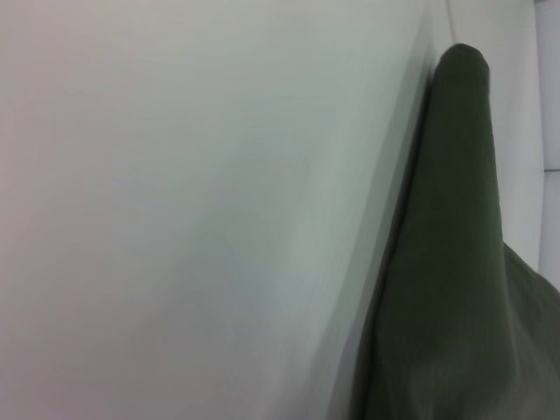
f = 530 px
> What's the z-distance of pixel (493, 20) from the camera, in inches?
19.7
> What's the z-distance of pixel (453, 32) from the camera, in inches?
14.6
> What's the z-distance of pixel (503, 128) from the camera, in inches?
22.3
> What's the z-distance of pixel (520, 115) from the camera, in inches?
27.5
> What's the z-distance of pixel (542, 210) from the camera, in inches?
42.2
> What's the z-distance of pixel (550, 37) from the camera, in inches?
35.9
